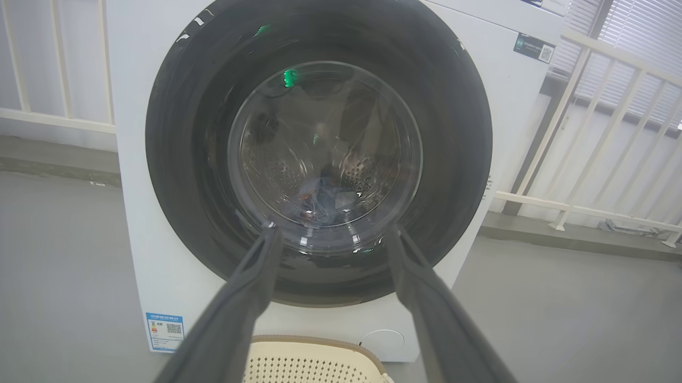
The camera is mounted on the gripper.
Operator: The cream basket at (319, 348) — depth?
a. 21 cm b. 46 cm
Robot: b. 46 cm
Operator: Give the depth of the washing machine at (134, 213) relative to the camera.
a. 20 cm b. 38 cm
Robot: b. 38 cm
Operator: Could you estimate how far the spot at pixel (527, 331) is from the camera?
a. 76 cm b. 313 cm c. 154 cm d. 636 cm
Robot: a. 76 cm
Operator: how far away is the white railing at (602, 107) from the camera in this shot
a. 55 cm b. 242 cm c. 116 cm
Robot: c. 116 cm
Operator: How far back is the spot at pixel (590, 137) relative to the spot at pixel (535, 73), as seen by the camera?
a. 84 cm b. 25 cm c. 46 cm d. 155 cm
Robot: a. 84 cm
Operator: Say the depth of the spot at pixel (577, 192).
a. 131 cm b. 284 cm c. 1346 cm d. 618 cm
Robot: a. 131 cm
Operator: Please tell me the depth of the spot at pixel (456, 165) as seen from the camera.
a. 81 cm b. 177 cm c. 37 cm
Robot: c. 37 cm
